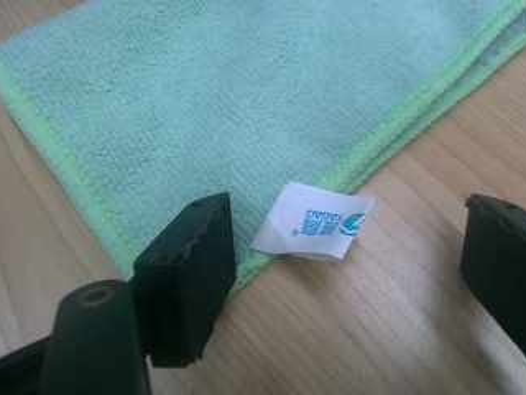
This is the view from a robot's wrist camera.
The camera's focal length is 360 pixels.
width across the small white care label (inches) ... 1.1
the small white care label distance from lens (inches) ... 3.9
